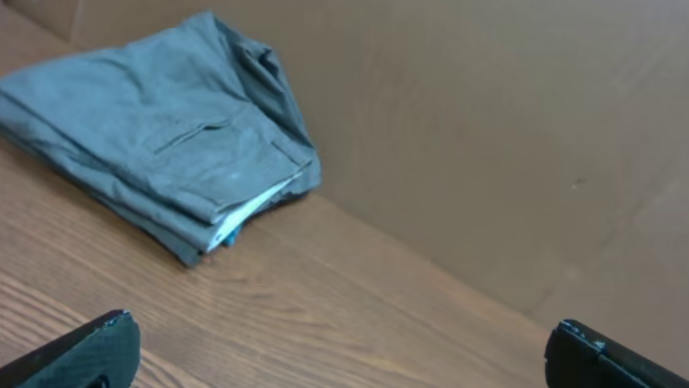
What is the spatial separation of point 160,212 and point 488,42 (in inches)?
16.80

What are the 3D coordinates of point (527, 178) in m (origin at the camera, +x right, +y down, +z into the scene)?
(0.256, -0.023, 0.602)

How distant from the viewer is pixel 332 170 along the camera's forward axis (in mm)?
639

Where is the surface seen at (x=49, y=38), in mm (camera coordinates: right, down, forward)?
(-414, -220, 600)

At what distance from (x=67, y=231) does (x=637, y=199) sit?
2.239 ft

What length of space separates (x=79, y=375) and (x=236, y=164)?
401 mm

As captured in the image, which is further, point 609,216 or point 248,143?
point 609,216

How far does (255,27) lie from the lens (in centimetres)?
56.7

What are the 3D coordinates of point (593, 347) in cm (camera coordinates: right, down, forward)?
(4.6, 2.9, 8.0)

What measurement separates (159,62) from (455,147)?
1.276 ft

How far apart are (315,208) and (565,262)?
386 mm

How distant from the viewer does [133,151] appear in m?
0.40

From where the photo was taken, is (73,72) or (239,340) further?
(73,72)

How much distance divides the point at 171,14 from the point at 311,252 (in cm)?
37.3

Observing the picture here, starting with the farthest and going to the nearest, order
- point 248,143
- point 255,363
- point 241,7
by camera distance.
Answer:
point 241,7 > point 248,143 > point 255,363

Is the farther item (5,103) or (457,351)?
(457,351)

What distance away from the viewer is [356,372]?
0.41 m

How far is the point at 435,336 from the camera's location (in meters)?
0.52

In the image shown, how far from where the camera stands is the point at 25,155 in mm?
400

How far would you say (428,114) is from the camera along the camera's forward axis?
581 mm

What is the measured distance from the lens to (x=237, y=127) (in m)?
0.52

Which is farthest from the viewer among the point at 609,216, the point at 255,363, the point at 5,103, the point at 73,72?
the point at 609,216

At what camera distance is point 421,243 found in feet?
2.20
